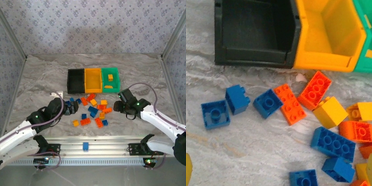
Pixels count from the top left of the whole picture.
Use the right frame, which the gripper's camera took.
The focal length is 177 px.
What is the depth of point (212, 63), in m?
0.276
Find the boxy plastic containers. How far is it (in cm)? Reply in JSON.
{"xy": [324, 63], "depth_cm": 29.8}
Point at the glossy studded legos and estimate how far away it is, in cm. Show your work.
Position in the image: (333, 143)
Edges: (313, 136), (354, 154)
Span in the image = sqrt((354 - 313)^2 + (154 - 136)^2) = 45 px
True span: about 6.8 cm
Distance from the camera = focal length * true span / span in the image = 177 * 6.8 / 45 = 26.7 cm
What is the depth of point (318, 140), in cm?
26.7
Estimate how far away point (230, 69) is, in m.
0.282
